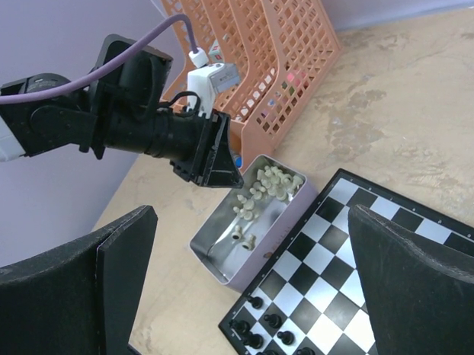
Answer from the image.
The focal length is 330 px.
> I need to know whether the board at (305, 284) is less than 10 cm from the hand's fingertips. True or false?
False.
